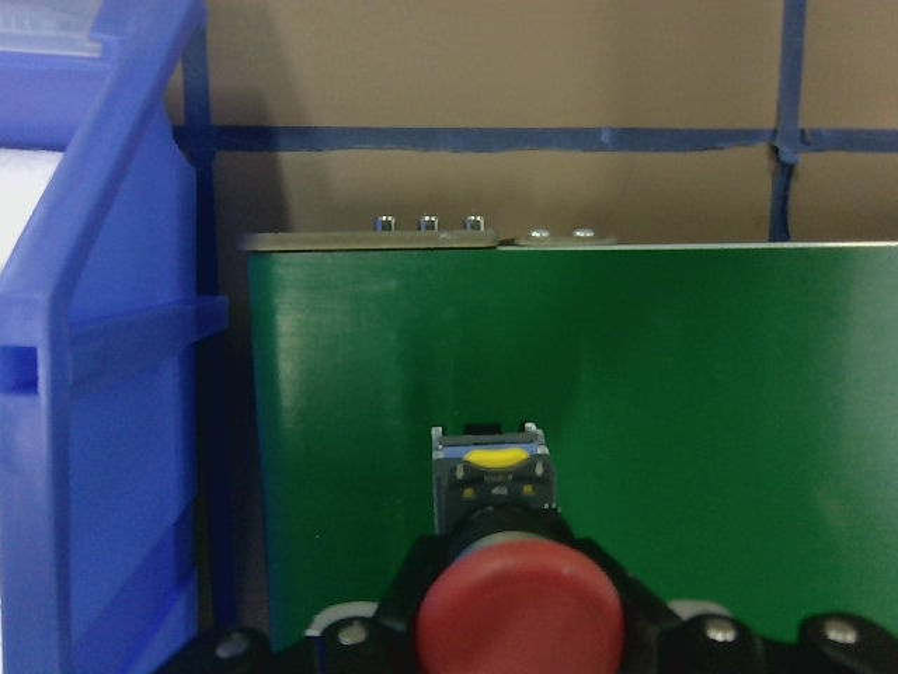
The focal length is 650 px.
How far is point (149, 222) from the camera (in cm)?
20.6
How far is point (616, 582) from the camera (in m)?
0.124
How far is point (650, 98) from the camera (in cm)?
27.2
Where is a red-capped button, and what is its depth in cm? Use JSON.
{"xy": [522, 607], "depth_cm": 10.6}
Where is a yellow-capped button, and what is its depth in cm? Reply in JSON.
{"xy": [491, 459], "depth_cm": 14.7}
